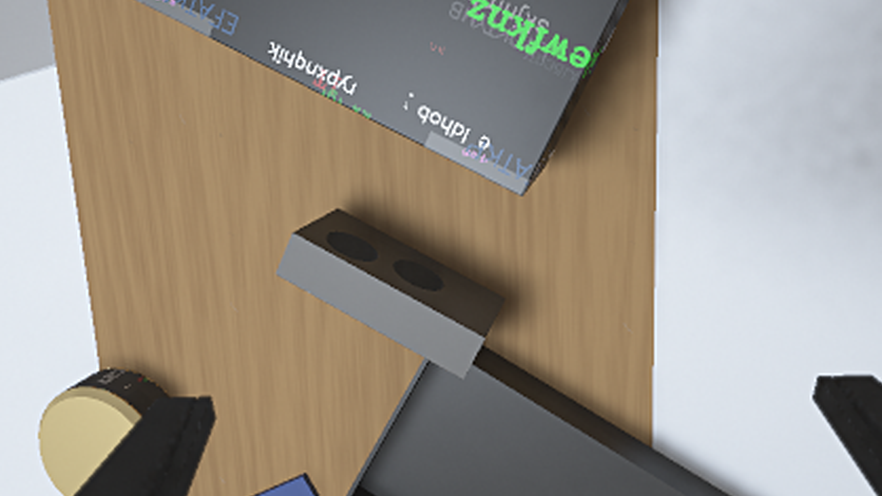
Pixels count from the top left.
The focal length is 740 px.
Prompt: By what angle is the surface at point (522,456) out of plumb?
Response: around 90 degrees

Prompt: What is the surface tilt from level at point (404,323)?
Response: around 0 degrees

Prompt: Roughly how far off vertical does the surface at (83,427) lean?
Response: around 90 degrees

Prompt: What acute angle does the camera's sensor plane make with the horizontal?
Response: around 22 degrees

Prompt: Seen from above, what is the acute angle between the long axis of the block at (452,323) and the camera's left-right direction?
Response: around 25 degrees

